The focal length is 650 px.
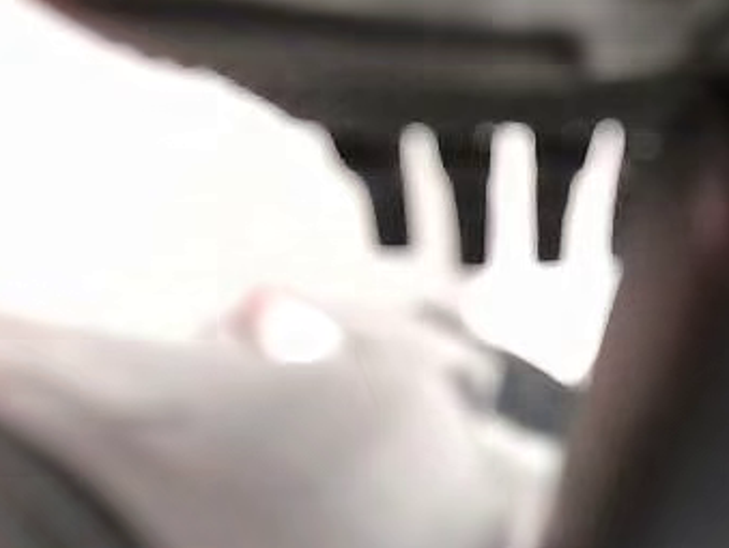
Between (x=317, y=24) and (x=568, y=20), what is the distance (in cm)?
2.1

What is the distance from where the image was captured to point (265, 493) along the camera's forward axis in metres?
0.10

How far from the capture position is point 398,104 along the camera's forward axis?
75mm

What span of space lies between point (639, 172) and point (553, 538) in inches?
1.83

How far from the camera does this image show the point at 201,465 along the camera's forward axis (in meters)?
0.10

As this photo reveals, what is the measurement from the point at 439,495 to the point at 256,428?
0.03m

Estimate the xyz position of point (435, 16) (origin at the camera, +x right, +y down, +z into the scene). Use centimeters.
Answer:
(0.6, -2.1, 5.5)

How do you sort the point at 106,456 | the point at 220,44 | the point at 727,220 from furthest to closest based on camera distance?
the point at 106,456 > the point at 220,44 > the point at 727,220

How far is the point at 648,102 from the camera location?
2.33 inches

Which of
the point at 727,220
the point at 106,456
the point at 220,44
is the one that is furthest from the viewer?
the point at 106,456

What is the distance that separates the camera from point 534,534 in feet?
0.29

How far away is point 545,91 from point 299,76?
2.4cm

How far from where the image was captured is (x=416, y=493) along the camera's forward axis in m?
0.09

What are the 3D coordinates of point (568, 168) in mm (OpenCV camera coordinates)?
(35, -19, 110)

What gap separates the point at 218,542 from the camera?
9.2 centimetres

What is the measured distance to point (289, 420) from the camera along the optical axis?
11.4 cm

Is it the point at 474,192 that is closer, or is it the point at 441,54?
the point at 441,54

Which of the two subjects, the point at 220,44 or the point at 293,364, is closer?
the point at 220,44

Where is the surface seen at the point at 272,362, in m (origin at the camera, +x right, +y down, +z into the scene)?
(-0.014, 0.014, 0.108)

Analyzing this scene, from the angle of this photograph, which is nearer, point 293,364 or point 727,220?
point 727,220

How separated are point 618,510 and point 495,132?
0.158ft

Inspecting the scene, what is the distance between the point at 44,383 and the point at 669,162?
0.08 meters

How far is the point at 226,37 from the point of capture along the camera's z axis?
6.4 cm
